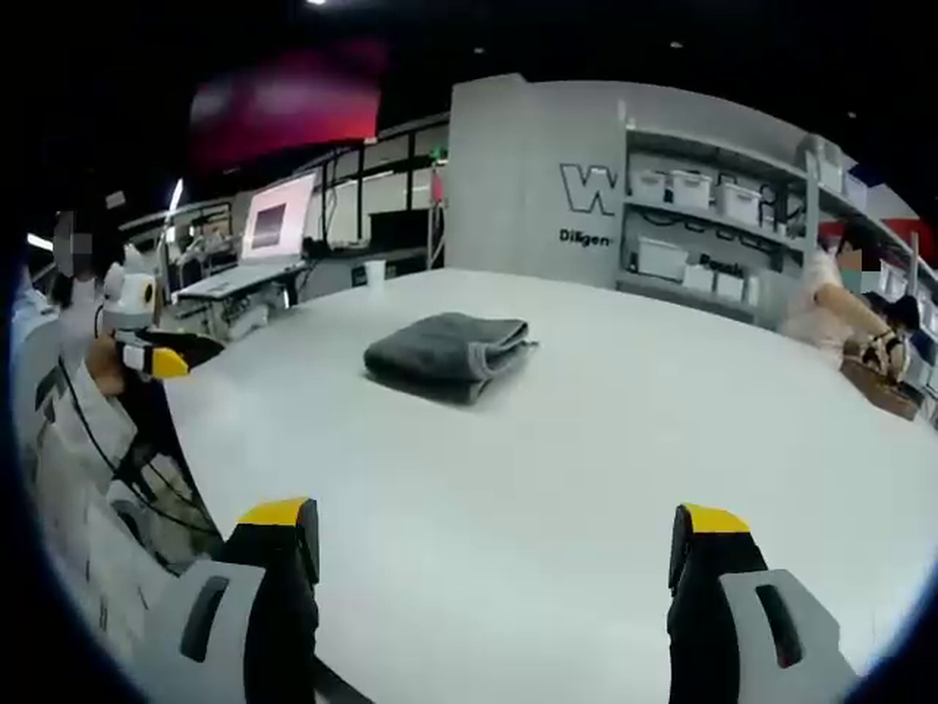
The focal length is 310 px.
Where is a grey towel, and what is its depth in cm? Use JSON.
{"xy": [444, 358], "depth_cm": 34.1}
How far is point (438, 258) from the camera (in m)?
2.98
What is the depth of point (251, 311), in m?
0.56
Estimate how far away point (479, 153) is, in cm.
250.5
